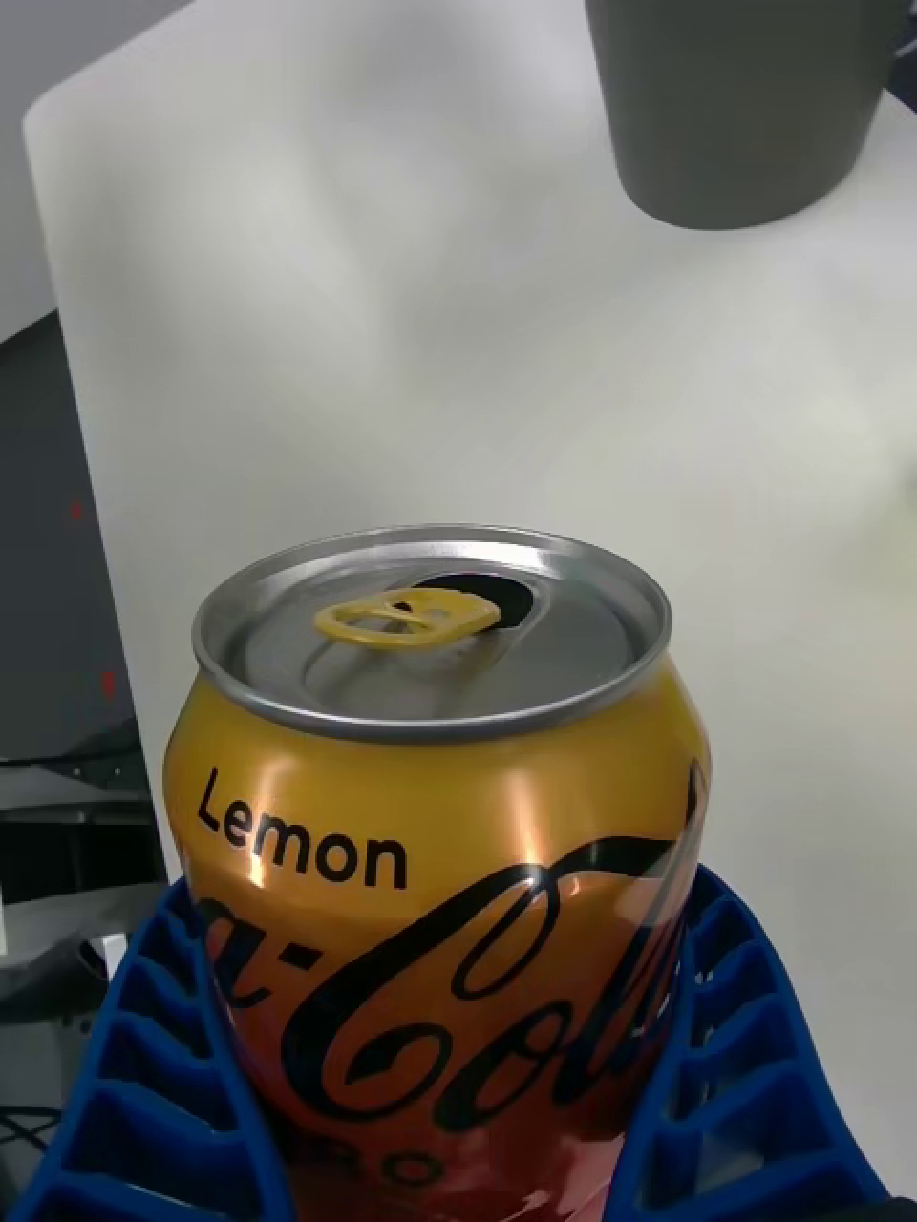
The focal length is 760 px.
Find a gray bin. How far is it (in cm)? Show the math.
Location: (747, 115)
Edge pixels: (606, 115), (874, 115)
Apparent size = 874 - 606 = 268 px
Real size ~ 15.9 cm
Depth = focal length * real size / apparent size = 760 * 15.9 / 268 = 45.1 cm
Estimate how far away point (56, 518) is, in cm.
188.4
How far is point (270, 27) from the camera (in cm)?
74.2
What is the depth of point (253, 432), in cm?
54.0
